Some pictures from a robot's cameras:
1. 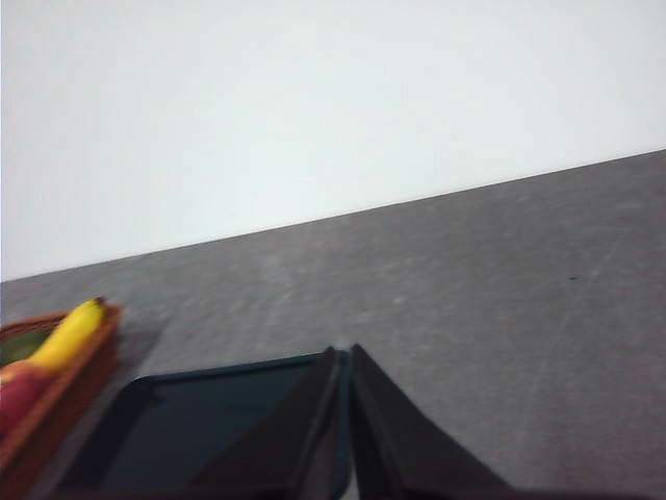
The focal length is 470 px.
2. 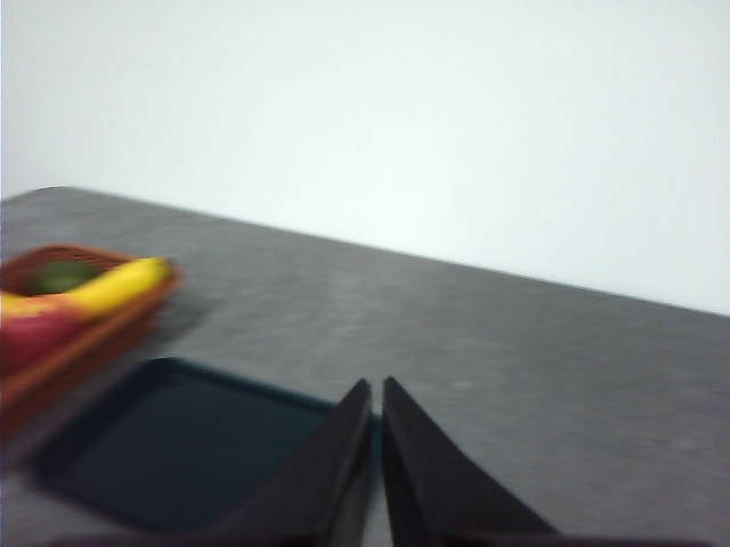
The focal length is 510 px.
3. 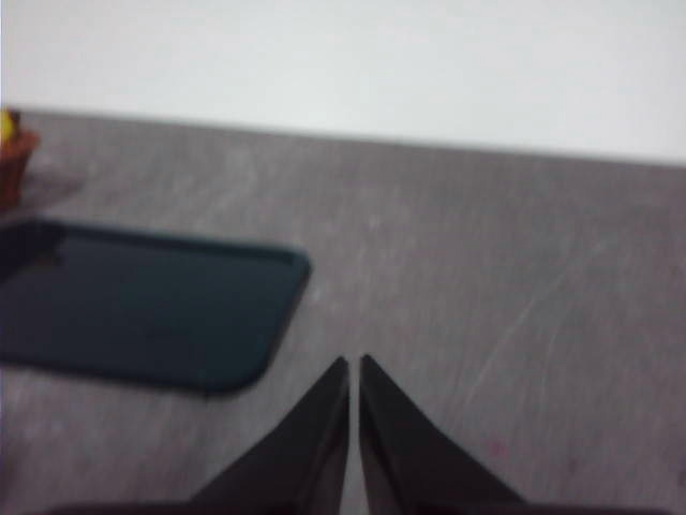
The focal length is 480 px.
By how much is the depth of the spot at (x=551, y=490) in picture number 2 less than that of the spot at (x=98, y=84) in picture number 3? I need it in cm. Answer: 32.1 cm
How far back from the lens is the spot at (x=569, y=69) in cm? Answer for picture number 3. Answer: 63.4 cm
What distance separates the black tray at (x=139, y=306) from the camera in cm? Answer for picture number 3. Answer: 33.8 cm
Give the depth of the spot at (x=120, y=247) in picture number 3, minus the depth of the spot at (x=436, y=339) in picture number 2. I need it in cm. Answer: -19.7 cm
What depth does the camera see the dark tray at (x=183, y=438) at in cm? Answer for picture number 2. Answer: 44.2 cm
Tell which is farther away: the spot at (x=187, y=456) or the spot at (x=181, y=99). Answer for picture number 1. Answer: the spot at (x=181, y=99)
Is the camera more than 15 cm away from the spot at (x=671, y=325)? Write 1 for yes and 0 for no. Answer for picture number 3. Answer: 1
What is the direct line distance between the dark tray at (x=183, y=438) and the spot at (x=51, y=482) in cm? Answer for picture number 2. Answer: 9.8 cm
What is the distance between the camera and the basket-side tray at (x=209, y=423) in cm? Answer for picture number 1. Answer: 44.1 cm
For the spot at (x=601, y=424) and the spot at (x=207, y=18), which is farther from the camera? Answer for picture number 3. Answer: the spot at (x=207, y=18)
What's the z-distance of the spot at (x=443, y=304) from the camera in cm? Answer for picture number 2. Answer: 67.3 cm
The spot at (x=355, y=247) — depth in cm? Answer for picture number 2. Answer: 81.0 cm
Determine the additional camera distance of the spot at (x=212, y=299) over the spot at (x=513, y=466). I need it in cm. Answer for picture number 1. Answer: 32.6 cm
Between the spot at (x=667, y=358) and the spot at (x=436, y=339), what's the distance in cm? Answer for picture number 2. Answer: 26.8 cm
